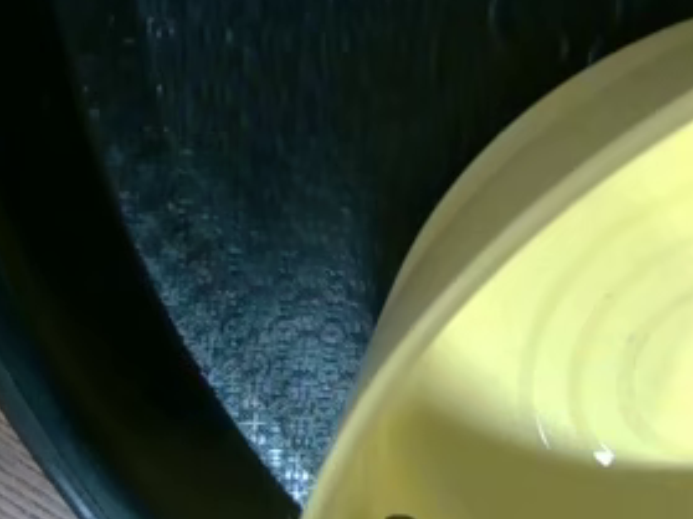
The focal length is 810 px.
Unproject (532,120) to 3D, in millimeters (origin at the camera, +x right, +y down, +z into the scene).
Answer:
(23, -17, 101)

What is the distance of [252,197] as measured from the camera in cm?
10.7

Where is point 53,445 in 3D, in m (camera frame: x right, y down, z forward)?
(-0.036, 0.023, 0.099)

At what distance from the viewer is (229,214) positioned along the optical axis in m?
0.108

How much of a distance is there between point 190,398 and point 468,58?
0.061m

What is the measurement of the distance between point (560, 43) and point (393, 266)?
0.119 ft

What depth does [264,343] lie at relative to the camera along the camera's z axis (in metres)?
0.117

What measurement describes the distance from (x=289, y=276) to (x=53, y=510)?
2.37 inches

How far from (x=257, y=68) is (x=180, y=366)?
0.044m

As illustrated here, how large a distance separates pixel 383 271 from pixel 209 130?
0.100 feet

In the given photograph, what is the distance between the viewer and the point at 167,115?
10.1cm

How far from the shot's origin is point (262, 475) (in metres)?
0.124

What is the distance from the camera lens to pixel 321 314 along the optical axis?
0.115 metres

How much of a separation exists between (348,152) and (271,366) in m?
0.034

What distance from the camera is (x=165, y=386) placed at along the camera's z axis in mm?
114

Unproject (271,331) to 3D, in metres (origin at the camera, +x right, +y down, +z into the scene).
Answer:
(-0.011, 0.010, 0.116)

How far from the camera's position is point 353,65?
0.100m

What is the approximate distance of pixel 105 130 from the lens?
10.0cm
